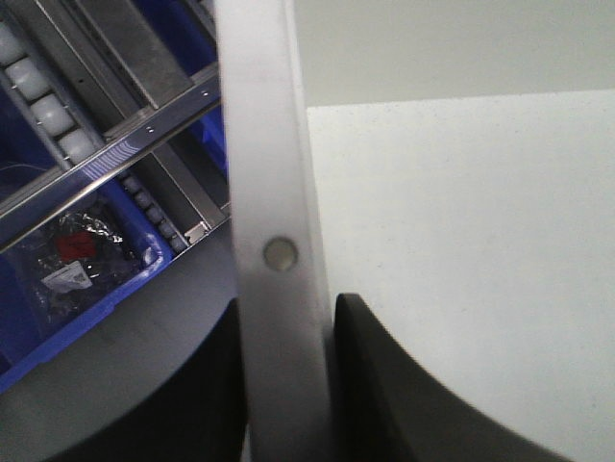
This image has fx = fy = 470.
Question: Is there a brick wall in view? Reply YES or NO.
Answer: NO.

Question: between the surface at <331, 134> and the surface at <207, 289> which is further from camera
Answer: The surface at <207, 289>.

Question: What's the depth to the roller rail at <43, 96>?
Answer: Approximately 15.9 inches.

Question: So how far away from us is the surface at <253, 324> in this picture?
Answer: Approximately 3.4 inches.

